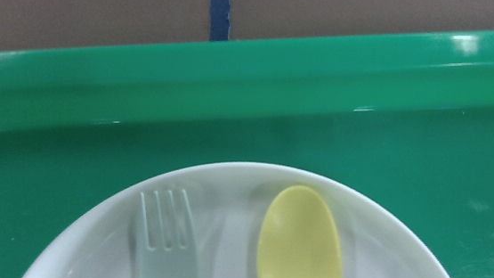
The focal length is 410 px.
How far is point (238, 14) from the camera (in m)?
0.18
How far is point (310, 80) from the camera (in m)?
0.15
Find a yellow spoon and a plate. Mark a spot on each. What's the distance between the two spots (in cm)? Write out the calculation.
Yellow spoon: pixel (300, 254), depth ~ 15.8 cm
Plate: pixel (400, 277), depth ~ 16.5 cm
Gap in the image plane ~ 4.2 cm
Depth gap = 16.5 - 15.8 = 0.7 cm
Total distance = sqrt(gap in the image plane**2 + depth gap**2) = sqrt(4.2**2 + 0.7**2) = 4.3 cm
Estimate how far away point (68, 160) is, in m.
0.17
